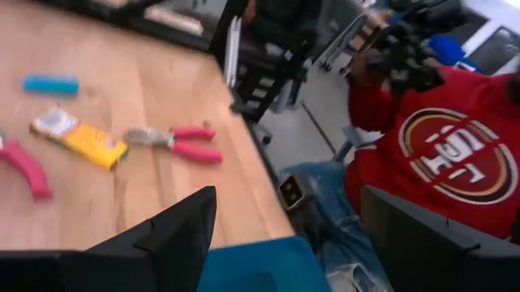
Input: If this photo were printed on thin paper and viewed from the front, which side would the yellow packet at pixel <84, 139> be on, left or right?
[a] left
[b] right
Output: [a] left
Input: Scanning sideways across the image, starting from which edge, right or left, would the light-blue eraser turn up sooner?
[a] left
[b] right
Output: [a] left
